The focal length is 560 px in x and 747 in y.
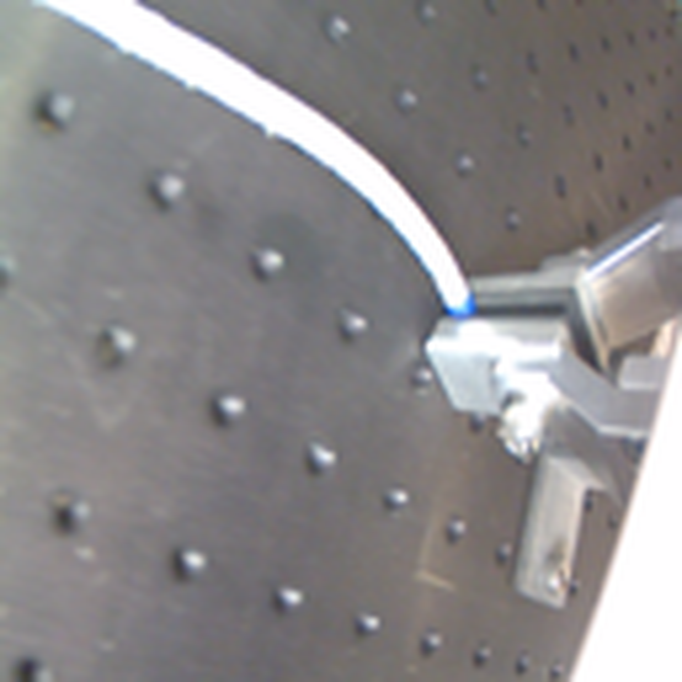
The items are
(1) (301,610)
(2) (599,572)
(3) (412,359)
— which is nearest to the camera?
(1) (301,610)

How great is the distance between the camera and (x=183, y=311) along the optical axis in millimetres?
106

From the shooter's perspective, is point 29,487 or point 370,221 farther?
point 370,221

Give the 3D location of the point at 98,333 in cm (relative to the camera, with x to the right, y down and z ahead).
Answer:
(-4.3, -0.1, 9.6)

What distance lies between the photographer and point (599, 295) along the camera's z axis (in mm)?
121

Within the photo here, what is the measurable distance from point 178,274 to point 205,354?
0.043 feet

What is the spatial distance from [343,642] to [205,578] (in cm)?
3.9

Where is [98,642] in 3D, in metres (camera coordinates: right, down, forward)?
(-0.044, 0.042, 0.093)

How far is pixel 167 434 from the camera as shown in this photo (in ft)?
0.339

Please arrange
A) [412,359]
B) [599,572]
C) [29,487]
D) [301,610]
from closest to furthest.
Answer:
[29,487], [301,610], [412,359], [599,572]

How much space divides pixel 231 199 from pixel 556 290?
0.243 ft

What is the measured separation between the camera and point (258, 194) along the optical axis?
0.116m

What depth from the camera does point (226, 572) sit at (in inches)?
4.31

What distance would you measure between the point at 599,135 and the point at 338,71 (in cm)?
13.6

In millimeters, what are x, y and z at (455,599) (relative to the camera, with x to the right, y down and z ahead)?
(34, 55, 150)

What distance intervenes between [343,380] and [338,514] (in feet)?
0.076

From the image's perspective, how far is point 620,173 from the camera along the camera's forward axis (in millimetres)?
221

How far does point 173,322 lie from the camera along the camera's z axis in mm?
105

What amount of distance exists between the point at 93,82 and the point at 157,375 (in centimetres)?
4.4

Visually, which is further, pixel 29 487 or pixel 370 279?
pixel 370 279

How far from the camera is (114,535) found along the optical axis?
0.096m

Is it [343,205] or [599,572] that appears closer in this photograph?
[343,205]

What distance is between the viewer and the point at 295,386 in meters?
0.121
